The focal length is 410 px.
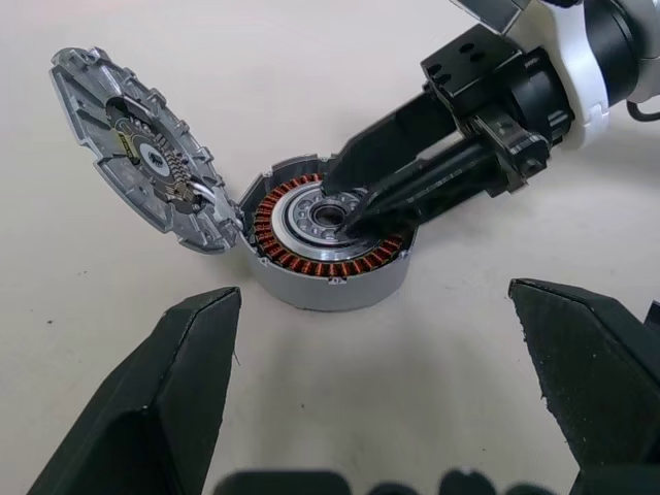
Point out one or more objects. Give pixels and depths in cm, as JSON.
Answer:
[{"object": "lid", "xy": [139, 145], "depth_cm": 14.9}]

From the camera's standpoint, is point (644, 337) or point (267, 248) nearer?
point (644, 337)

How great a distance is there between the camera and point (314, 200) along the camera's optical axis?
20.3 centimetres

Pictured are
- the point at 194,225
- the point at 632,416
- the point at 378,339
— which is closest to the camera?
the point at 632,416

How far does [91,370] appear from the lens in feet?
0.539

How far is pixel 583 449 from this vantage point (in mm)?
77

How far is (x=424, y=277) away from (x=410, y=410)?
0.069 metres

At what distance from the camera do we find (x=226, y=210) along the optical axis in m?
0.174

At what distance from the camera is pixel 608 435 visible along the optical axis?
69mm

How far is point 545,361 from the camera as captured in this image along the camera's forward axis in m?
0.090

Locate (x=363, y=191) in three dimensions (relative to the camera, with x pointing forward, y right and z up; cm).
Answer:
(20.8, 1.6, 3.0)

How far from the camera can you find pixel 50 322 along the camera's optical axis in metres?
0.177

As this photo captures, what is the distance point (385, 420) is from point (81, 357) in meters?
0.127

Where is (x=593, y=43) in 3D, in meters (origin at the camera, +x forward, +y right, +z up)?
(0.150, 0.097, 0.077)

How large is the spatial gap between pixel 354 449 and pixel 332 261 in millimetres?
74

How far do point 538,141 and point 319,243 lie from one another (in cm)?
9.5

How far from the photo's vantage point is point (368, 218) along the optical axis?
17.6 cm

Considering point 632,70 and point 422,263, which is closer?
point 632,70
